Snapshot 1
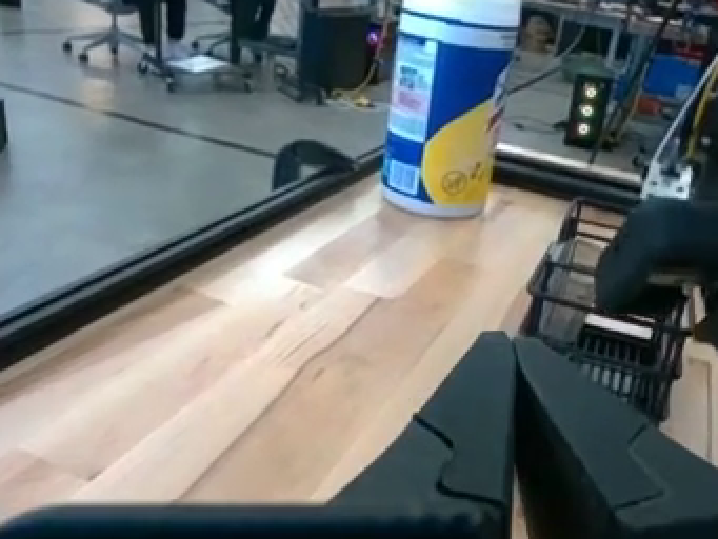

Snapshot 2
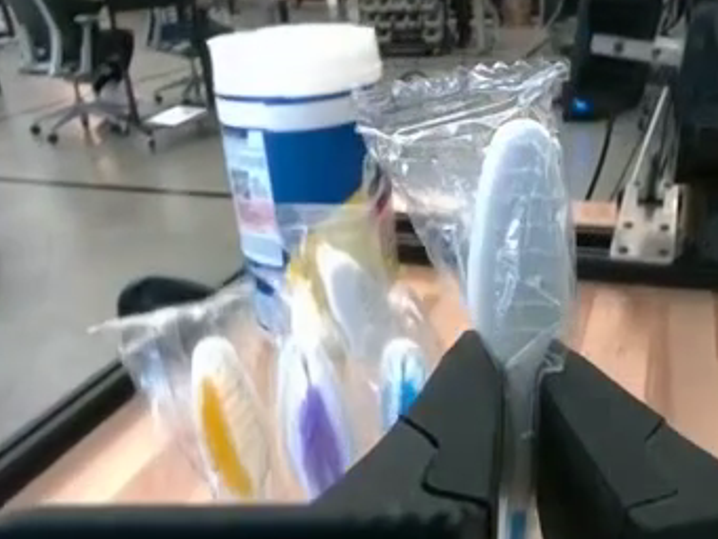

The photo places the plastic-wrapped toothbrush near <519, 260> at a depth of 94 millimeters.
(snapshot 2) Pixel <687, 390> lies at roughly 400 millimeters from the camera.
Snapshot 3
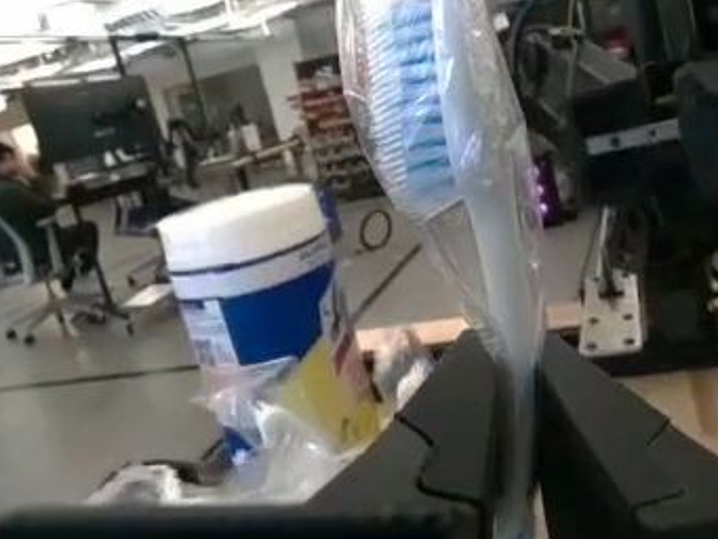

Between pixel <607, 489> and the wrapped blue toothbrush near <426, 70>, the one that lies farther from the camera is the wrapped blue toothbrush near <426, 70>.
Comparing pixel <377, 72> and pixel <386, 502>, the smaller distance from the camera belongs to pixel <386, 502>.
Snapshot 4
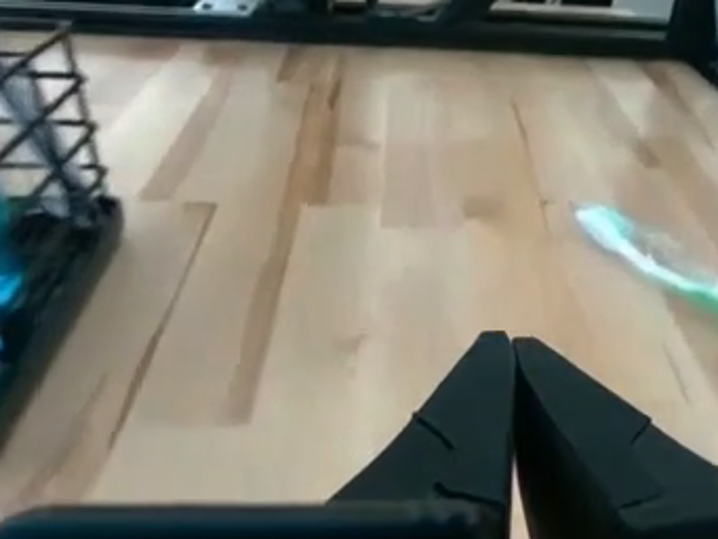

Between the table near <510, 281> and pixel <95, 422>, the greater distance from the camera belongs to the table near <510, 281>.
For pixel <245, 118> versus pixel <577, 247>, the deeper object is pixel <245, 118>.
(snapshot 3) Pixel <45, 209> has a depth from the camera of 4112 millimeters.
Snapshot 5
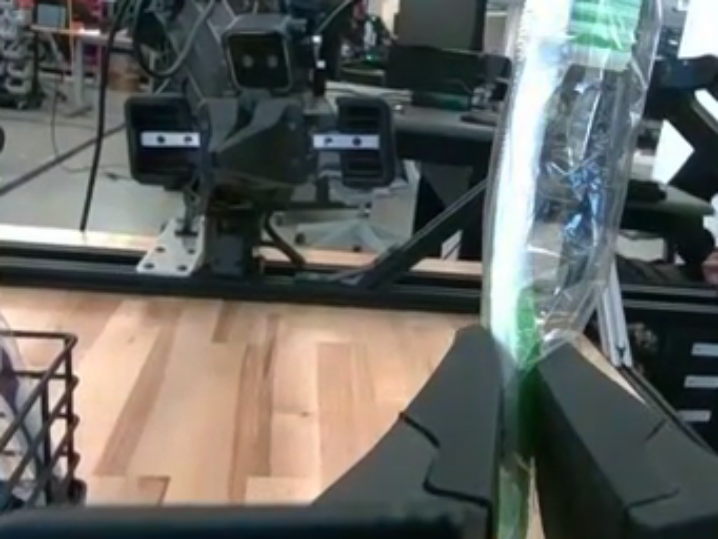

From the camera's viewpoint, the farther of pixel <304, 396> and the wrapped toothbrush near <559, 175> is pixel <304, 396>.
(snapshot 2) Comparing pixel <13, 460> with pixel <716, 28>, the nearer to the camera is pixel <716, 28>.
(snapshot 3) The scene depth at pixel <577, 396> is 79 millimeters.
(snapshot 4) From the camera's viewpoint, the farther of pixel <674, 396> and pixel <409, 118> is pixel <409, 118>.
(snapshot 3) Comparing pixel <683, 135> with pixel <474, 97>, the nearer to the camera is pixel <474, 97>.
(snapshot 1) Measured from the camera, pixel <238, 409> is 373 millimeters away.
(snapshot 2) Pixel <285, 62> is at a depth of 404 millimeters.
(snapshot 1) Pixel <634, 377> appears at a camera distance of 318 millimeters.
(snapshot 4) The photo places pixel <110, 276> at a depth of 326 millimeters.
